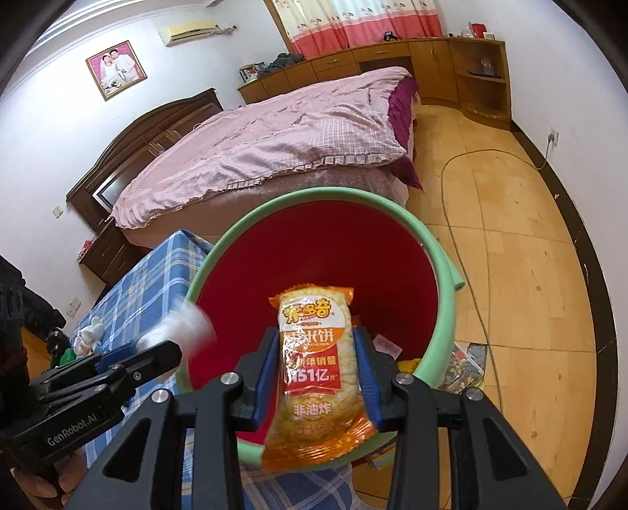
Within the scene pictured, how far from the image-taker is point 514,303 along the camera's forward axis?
587 millimetres

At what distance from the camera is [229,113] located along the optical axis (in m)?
2.032

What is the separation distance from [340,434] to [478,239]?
38.01 inches

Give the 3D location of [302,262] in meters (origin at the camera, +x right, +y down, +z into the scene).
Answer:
(-0.014, -0.013, 0.289)

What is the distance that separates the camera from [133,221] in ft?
3.895

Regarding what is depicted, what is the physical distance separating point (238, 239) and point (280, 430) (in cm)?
20.9

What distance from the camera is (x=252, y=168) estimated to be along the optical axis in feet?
2.173

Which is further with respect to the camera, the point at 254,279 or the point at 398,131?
the point at 398,131

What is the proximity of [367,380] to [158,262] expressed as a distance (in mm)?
397

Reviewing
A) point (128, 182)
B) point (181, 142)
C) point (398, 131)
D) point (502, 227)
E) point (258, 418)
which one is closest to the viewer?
point (258, 418)

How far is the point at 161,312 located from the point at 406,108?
132.0 cm

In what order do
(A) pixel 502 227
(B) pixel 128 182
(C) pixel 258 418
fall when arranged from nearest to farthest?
1. (C) pixel 258 418
2. (A) pixel 502 227
3. (B) pixel 128 182

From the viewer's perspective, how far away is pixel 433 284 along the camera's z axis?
15.5cm

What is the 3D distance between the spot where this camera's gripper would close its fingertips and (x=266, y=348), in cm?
3.7

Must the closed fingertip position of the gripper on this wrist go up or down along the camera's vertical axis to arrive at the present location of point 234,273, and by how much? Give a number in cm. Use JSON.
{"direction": "up", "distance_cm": 3.6}

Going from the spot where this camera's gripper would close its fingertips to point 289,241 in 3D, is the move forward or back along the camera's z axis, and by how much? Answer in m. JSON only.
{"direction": "forward", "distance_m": 0.143}

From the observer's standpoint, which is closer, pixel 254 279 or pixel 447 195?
pixel 254 279

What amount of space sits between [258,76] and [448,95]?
2.347 metres

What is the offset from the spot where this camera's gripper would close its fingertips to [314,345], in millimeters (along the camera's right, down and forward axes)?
(-1, -2, -20)

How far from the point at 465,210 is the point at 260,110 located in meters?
1.526

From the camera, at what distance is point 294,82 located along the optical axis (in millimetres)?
2268

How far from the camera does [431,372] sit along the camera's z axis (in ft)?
0.331

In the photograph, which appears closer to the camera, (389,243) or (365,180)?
(389,243)

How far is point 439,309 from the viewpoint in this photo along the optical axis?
0.123 metres

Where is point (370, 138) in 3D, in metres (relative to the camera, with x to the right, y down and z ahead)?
(0.128, -0.311, 0.486)

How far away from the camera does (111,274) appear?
1367 mm

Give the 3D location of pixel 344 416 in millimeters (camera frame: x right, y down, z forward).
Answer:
(13, 64, 94)
